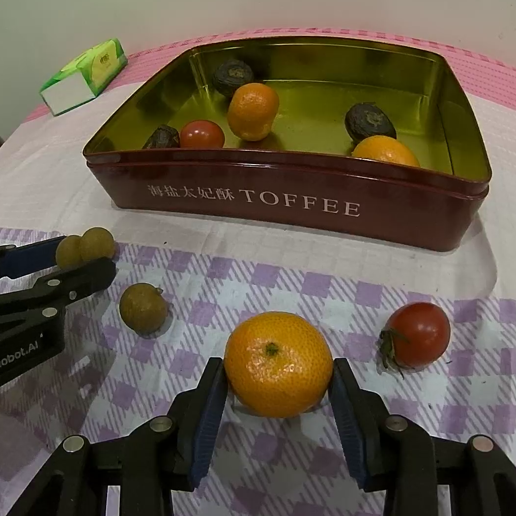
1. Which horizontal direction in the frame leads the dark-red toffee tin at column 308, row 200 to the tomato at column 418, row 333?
Right
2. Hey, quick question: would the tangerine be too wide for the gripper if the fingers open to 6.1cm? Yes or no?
No
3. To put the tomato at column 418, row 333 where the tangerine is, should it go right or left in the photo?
Left
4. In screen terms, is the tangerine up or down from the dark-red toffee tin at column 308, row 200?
Down
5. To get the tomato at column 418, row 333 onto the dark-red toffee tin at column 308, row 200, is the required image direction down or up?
Up
